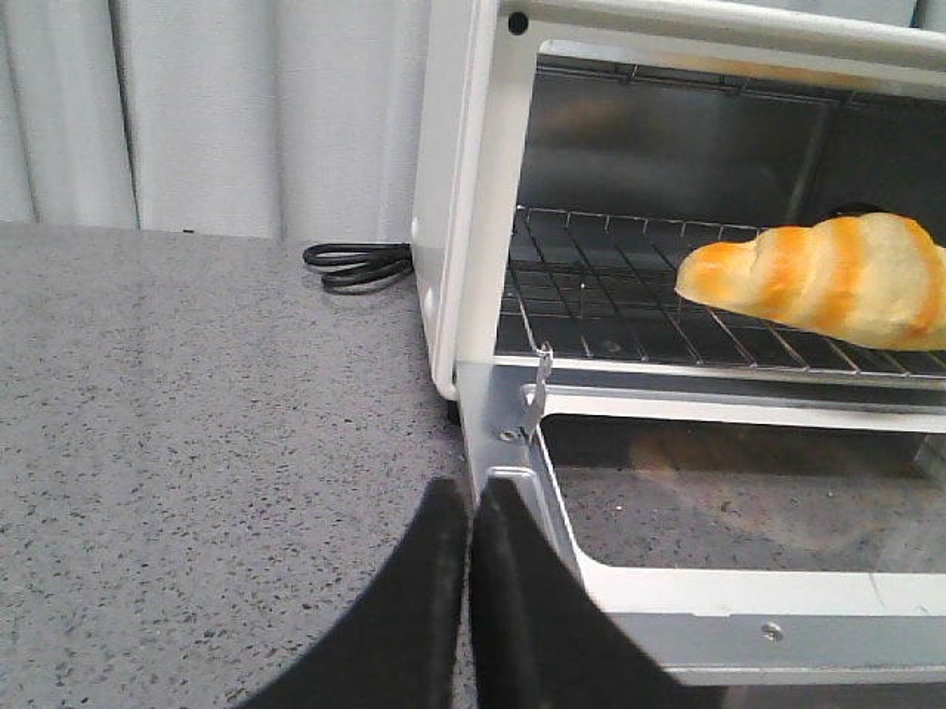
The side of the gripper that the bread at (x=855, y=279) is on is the right.
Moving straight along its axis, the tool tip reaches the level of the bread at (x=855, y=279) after 196 mm.
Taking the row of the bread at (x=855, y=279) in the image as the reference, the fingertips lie below it.
